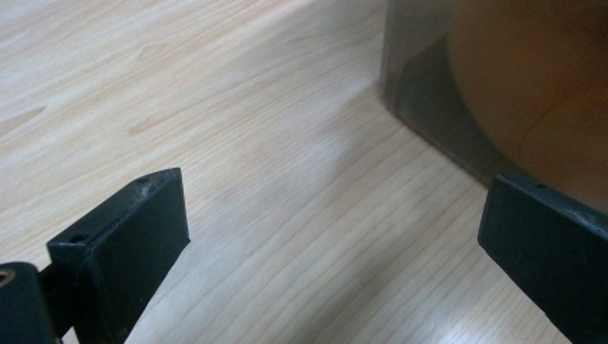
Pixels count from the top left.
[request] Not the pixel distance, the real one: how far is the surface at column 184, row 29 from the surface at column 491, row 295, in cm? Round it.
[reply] About 25 centimetres
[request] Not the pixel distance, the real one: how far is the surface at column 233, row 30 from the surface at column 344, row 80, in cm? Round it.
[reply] About 9 centimetres
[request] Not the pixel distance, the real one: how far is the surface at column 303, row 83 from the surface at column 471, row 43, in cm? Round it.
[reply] About 10 centimetres
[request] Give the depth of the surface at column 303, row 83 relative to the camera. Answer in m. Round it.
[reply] About 0.20 metres
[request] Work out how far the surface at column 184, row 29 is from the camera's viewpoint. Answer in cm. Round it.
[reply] About 22 centimetres
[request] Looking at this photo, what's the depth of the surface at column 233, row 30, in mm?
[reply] About 223 millimetres
